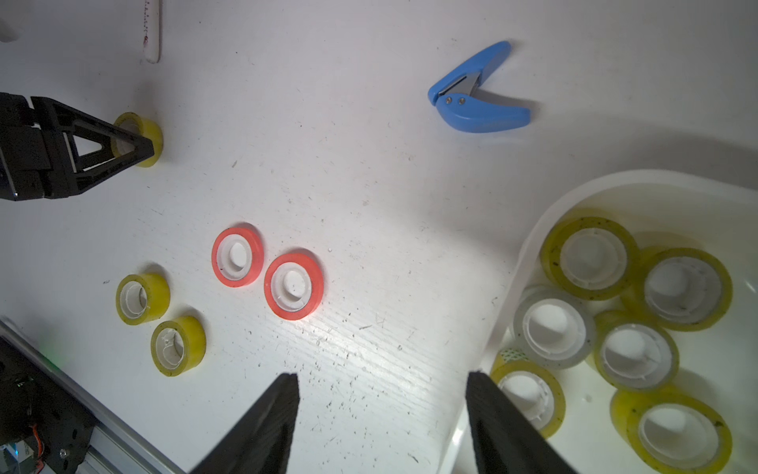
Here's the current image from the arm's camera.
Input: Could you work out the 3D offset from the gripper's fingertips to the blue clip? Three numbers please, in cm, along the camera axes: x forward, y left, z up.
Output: (8.3, -6.2, 12.5)
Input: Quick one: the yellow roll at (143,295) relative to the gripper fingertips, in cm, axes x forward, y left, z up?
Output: (17.6, 24.1, -0.7)
